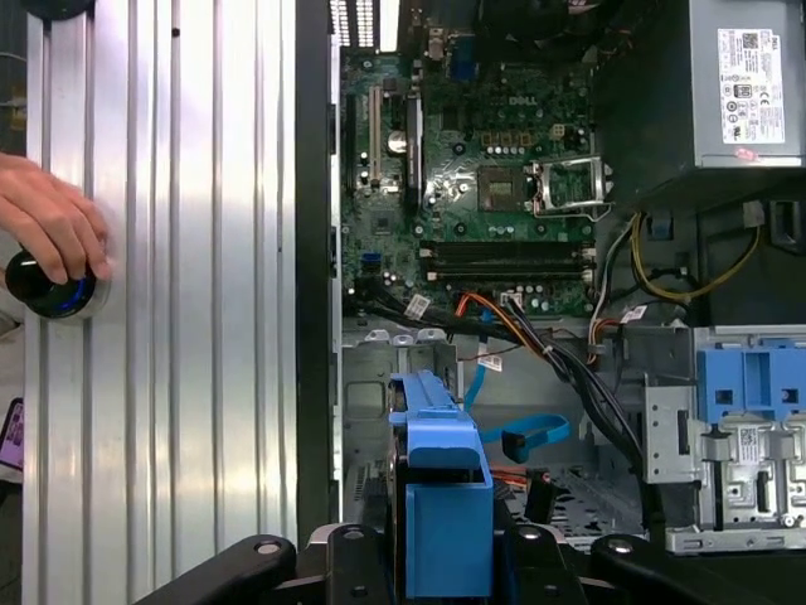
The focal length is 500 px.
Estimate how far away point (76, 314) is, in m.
0.45
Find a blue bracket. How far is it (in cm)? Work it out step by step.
Position in the image: (760, 378)
Endpoints: (750, 347), (753, 413)
Span in the image = √((753 − 750)² + (413 − 347)²) = 66 px
Physical span ≈ 4.1 cm
Distance from the camera = focal length × physical span / span in the image = 500 × 4.1 / 66 = 31.1 cm
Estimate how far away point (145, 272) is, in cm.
46.7
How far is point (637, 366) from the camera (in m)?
0.39
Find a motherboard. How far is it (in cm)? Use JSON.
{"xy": [469, 160], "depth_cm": 46.3}
